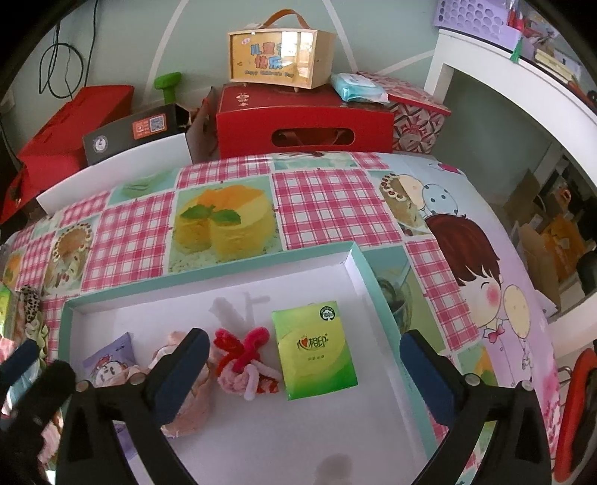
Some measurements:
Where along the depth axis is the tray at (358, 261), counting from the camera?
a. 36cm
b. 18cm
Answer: b
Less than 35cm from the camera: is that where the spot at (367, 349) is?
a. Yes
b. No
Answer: a
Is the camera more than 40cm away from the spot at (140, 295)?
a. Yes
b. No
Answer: b
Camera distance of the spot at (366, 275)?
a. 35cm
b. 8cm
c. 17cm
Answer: c
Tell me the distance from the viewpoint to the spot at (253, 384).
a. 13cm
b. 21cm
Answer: a
